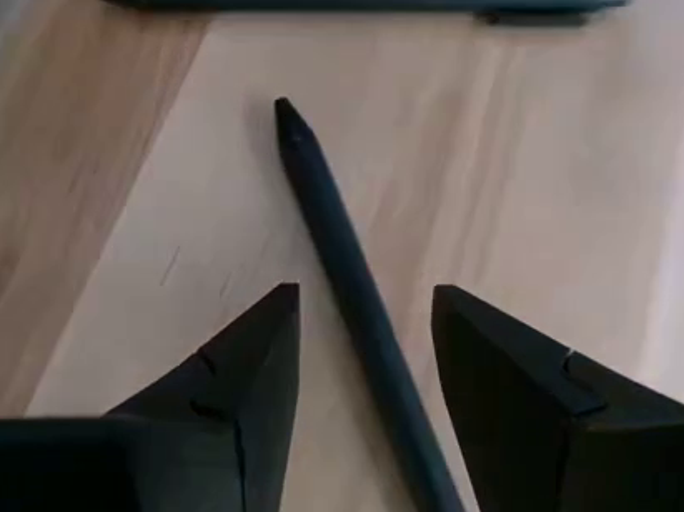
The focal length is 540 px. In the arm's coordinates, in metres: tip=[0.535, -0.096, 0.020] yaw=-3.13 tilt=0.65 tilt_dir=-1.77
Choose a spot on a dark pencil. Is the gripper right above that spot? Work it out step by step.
Dark pencil: at (358, 301)
Where the gripper would land: (357, 311)
Error right in the image ≈ 0.000 m
Error up in the image ≈ 0.003 m
Image right, in the arm's axes = (cos(yaw), sin(yaw)) = (cos(-3.13), sin(-3.13)) = (-1.000, -0.012)
Image up, in the arm's axes = (-sin(yaw), cos(yaw)) = (0.012, -1.000)
Move = error right · image right + error up · image up = 0.000 · (-1.000, -0.012) + 0.003 · (0.012, -1.000) = (0.000, -0.003) m
New position = tip + move = (0.535, -0.096) + (0.000, -0.003) = (0.535, -0.099) m
Distance to move = √(0.000² + (-0.003)²) = 0.003 m
Lined up (within 0.02 m)? 0.003 < 0.02, so yes
